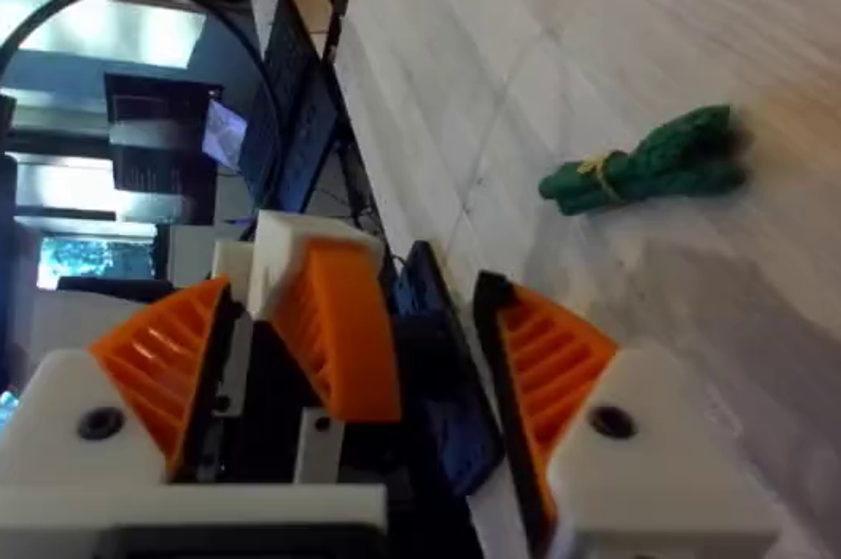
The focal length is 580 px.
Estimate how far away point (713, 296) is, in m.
0.234
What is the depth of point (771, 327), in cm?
21.1
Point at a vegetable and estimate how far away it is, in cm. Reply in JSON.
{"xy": [654, 162], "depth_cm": 23.2}
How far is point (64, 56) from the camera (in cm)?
298.4
